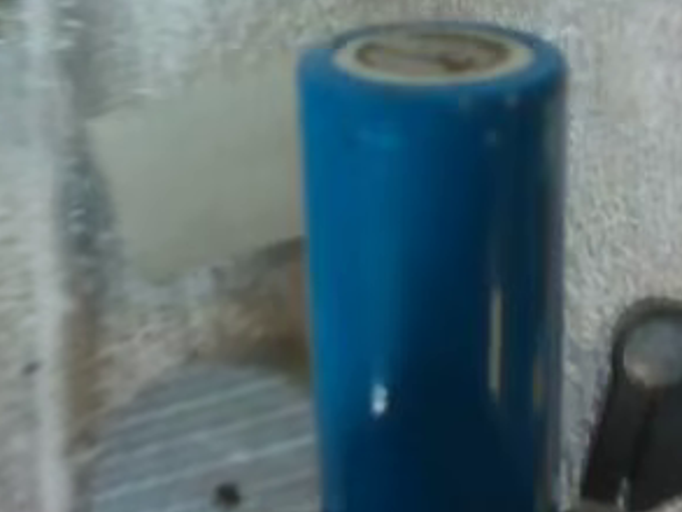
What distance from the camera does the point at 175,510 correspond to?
0.259 meters

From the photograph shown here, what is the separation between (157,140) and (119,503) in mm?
69

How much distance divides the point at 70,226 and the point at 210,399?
5.2 cm

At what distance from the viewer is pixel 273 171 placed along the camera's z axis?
23.5 centimetres

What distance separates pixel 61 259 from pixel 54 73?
0.037 meters

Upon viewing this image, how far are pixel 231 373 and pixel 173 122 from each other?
0.153ft

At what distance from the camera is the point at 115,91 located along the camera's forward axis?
27.6cm

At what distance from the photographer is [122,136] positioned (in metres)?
0.238

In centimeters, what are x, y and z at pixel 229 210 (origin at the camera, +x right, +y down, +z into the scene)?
(-1.9, -0.8, 23.7)

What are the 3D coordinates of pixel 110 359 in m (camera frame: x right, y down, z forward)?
(-0.046, 0.021, 0.285)

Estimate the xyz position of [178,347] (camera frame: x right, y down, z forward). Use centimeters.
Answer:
(-3.2, 1.8, 28.3)

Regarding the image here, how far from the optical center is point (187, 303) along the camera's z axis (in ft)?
0.923

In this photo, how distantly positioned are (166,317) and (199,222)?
4.9cm

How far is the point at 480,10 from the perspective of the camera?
0.863 feet

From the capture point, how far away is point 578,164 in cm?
26.5

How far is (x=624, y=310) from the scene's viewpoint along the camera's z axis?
0.878 feet

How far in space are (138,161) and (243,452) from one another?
0.183 feet

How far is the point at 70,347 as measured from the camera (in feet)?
0.938
